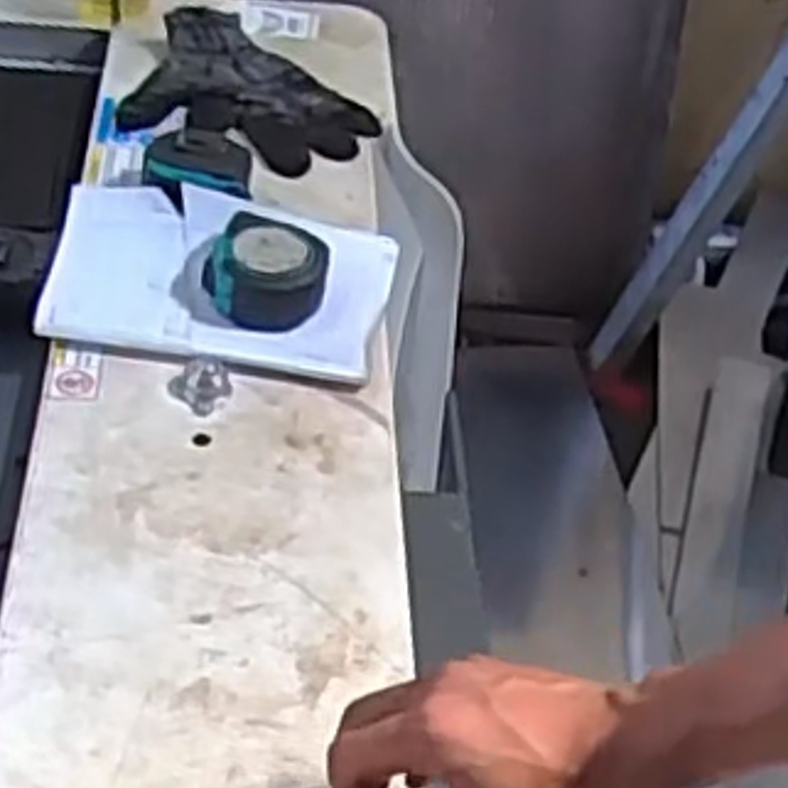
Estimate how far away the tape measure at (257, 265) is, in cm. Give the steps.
Opposite edges: (200, 272), (328, 272)
Physical size ≈ 8.2 cm
Size in pixels = 328 - 200 = 128 px
Focal length ≈ 1430 px
Depth = focal length · physical size / size in pixels = 1430 · 8.2 / 128 = 91.6 cm
